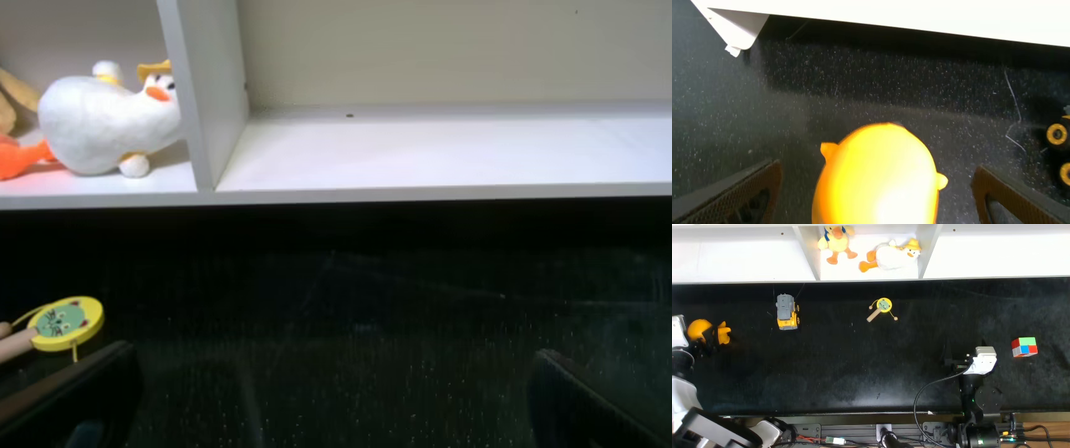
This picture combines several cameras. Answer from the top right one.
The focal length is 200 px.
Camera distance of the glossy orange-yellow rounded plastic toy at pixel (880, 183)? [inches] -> Approximately 3.1 inches.
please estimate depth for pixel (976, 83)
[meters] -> Around 0.268 meters.
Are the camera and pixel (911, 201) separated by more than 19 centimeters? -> no
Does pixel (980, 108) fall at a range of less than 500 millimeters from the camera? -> yes
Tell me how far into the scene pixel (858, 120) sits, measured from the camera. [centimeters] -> 24.4 centimeters.
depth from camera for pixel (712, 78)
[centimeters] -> 27.8 centimeters from the camera.
